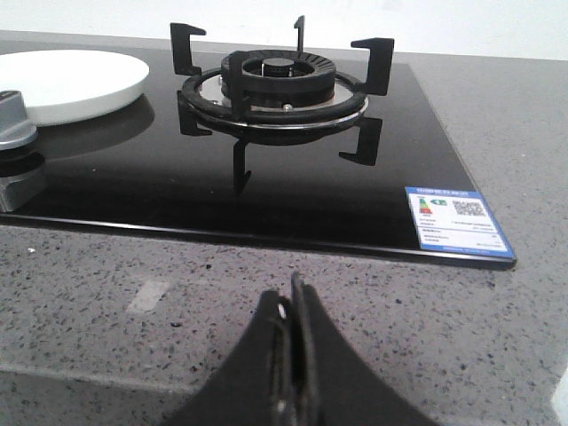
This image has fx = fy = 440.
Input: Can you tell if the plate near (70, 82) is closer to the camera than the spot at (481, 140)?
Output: no
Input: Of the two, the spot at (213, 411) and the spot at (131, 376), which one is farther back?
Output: the spot at (131, 376)
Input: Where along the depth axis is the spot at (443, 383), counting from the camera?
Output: 0.165 meters
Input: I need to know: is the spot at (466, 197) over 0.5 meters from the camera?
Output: no
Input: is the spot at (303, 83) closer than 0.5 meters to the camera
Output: yes
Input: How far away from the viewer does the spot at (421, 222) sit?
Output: 0.246 meters
